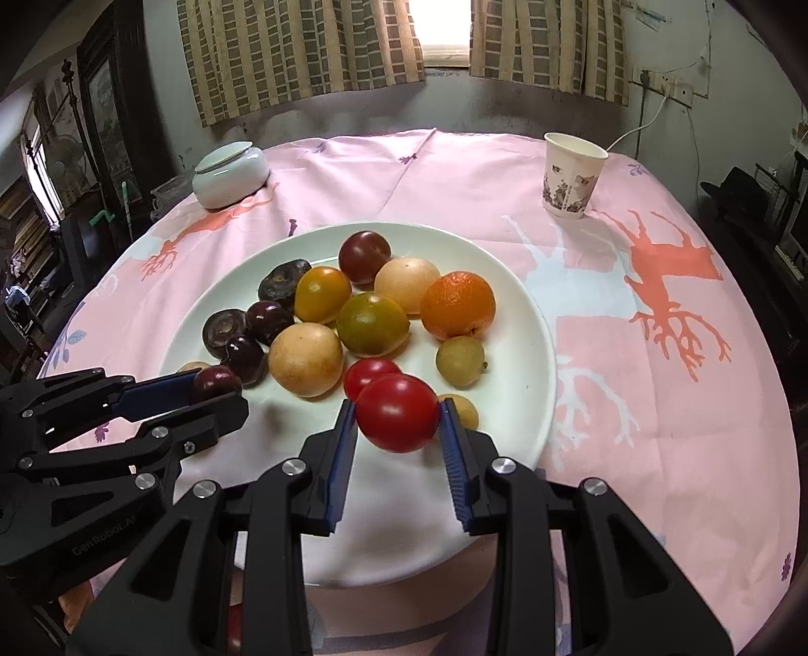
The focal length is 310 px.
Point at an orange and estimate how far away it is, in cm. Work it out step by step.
Location: (458, 304)
Edges: (420, 310), (494, 299)
Apparent size = √((494 − 420)² + (310 − 299)²) = 75 px
Actual size ≈ 4.4 cm
Depth = focal length × actual size ÷ apparent size = 310 × 4.4 ÷ 75 = 18.2 cm
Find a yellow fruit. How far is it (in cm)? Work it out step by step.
Location: (307, 358)
Edges: (306, 323), (306, 397)
Apparent size = 397 − 323 = 74 px
Actual size ≈ 4.3 cm
Depth = focal length × actual size ÷ apparent size = 310 × 4.3 ÷ 74 = 18.0 cm
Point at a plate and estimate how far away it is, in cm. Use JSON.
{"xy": [399, 527], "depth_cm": 12.7}
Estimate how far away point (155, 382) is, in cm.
11.7
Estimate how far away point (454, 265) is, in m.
0.224
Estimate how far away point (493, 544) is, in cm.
12.1
